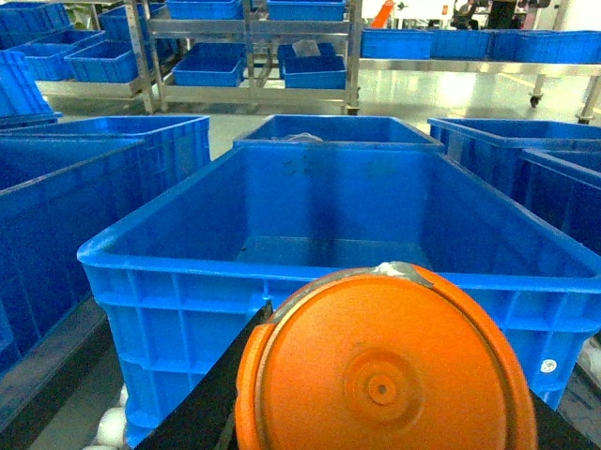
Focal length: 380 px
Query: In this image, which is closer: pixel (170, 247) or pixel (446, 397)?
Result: pixel (446, 397)
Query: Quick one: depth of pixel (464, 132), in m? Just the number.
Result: 0.795
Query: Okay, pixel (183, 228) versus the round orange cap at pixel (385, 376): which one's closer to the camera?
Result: round orange cap at pixel (385, 376)
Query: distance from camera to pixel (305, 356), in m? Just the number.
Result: 0.063
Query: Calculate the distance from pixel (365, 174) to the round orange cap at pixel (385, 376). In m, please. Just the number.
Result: 0.562
